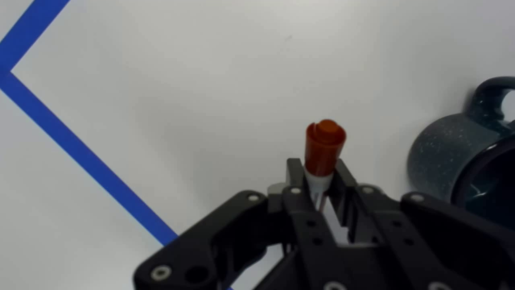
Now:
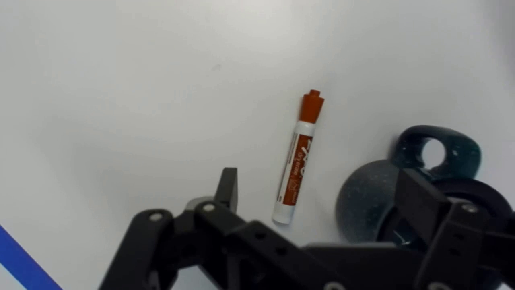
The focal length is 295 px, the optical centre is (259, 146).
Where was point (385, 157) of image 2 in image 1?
[460, 110]
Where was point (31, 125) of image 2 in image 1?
[141, 106]
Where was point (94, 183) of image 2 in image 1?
[193, 149]
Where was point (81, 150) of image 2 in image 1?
[180, 123]
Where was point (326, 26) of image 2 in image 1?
out of view
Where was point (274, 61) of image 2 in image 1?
[343, 26]
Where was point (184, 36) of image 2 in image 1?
[257, 13]
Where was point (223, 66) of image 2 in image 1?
[294, 37]
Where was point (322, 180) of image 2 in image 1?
[393, 136]
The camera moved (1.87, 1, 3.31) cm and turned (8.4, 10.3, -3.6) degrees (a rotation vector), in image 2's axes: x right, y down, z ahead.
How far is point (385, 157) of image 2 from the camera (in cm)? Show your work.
Match in image 1: (460, 110)
Lens distortion: small
Corrected for the turn = (460, 110) rotated by (-8.4, -10.3, 3.6) degrees = (390, 165)
Parallax in y = 165 - 157 = 8 px, too small to triangulate
Depth ~ 28.1 cm
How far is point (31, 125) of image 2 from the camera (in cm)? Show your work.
Match in image 1: (141, 106)
Lens distortion: small
Corrected for the turn = (141, 106) rotated by (-8.4, -10.3, 3.6) degrees = (77, 138)
Parallax in x = 77 - 31 = 46 px
Pixels from centre = 77 - 259 = -182 px
Depth = (focal length * move right - pixels from centre * move ahead) / parallax = (295 * 1.87 - (-182) * 3.31) / 46 = (551.65 - (-602.42)) / 46 = 1154.07 / 46 = 25.1 cm
